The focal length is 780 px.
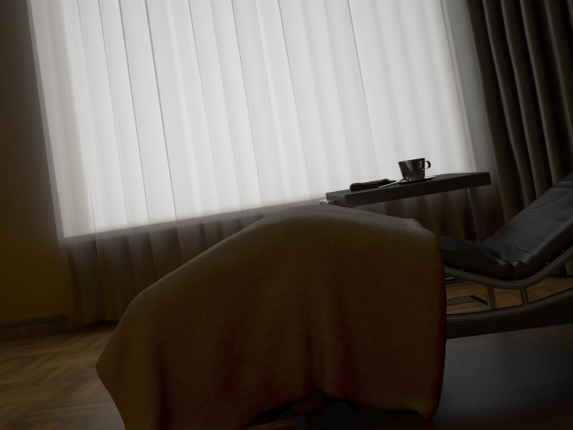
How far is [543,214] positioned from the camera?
223cm

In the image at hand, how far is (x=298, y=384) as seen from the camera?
1910 mm

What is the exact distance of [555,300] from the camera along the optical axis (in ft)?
6.30

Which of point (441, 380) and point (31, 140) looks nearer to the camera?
point (441, 380)

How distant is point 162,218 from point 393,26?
1.46 m

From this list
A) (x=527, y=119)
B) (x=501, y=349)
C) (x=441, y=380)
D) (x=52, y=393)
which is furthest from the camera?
(x=527, y=119)

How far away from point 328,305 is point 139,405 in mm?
524

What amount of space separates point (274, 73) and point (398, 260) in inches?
79.9

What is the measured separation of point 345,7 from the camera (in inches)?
145

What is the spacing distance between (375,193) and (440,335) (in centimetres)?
85

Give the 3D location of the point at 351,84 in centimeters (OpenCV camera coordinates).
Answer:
(31, -63, 373)

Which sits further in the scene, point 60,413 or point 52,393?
point 52,393

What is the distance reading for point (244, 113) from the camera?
12.5ft

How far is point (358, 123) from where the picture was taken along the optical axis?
3.74 m

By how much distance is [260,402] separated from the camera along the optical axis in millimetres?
1973

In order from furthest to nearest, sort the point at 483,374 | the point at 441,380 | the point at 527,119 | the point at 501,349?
the point at 527,119 > the point at 501,349 > the point at 483,374 > the point at 441,380

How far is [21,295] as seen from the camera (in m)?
4.01

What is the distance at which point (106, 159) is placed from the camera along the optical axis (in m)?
3.84

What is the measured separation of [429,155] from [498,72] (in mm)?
497

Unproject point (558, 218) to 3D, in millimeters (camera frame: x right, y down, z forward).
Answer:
(694, 4, 2066)

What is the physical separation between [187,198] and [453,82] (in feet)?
4.57

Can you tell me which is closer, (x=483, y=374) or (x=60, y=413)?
(x=483, y=374)

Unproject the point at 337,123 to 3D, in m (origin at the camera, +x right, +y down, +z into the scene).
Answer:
(0.25, -0.44, 3.77)
